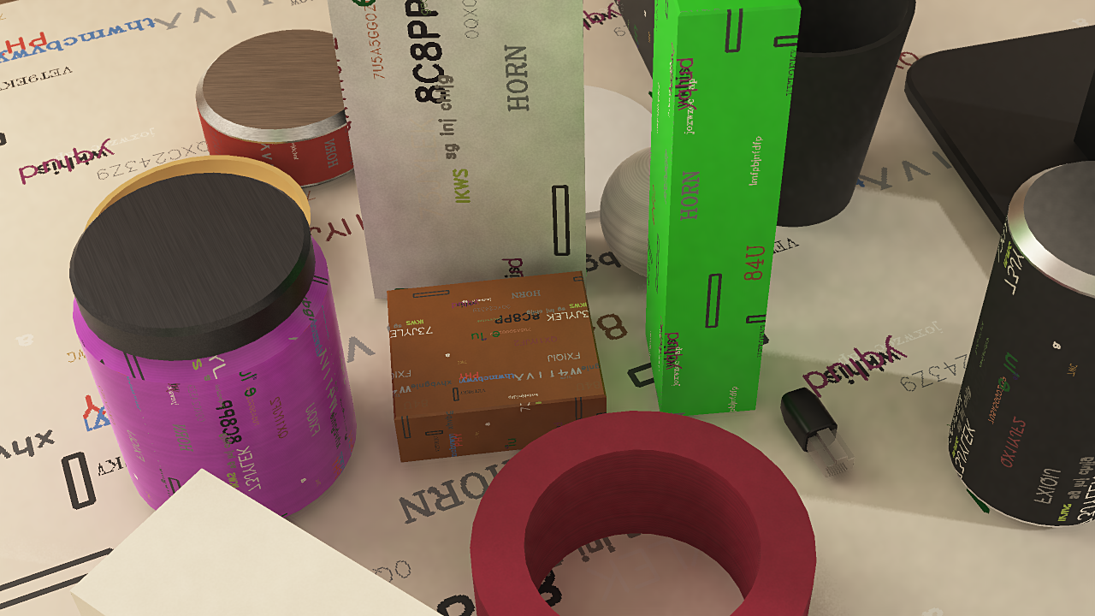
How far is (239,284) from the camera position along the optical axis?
46.9 centimetres

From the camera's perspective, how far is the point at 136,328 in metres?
0.46

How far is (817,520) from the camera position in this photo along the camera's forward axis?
527mm

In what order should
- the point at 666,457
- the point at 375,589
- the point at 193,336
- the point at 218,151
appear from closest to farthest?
the point at 375,589, the point at 193,336, the point at 666,457, the point at 218,151

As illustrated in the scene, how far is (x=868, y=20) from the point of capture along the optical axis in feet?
2.03

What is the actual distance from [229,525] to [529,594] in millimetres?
95

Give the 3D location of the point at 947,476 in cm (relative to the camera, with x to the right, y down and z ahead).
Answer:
(14.9, 6.3, 53.9)

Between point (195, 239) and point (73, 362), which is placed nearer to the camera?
point (195, 239)

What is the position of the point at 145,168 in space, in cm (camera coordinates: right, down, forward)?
(-18.9, -6.6, 68.0)

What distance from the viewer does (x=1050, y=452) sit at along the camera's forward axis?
0.49 m

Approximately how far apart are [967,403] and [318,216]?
11.70 inches

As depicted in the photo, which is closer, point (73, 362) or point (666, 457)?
point (666, 457)

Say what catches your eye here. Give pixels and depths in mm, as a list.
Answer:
- box (491, 364): 550 mm

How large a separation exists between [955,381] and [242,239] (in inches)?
11.13

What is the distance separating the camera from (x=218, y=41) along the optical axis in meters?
0.75

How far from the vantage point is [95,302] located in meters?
0.47

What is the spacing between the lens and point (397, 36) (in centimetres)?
51.8

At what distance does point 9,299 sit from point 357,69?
0.665ft
